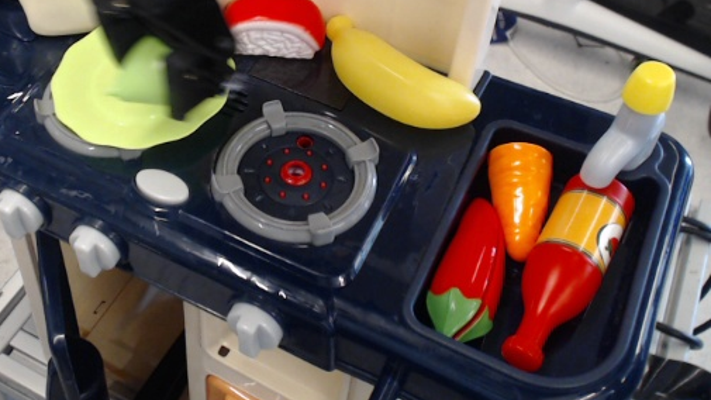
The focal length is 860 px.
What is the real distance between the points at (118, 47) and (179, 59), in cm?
6.5
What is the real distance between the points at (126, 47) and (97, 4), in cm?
3.4
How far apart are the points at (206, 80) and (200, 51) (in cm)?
1.7
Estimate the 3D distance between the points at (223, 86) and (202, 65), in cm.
1.3
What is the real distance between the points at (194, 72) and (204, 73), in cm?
0.8
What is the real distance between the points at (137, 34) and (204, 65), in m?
0.07
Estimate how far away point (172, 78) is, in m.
0.38
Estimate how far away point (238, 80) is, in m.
0.37
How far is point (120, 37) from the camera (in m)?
0.42
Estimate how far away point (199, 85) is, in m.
0.38
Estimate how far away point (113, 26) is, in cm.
40.8
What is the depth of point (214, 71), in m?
0.37
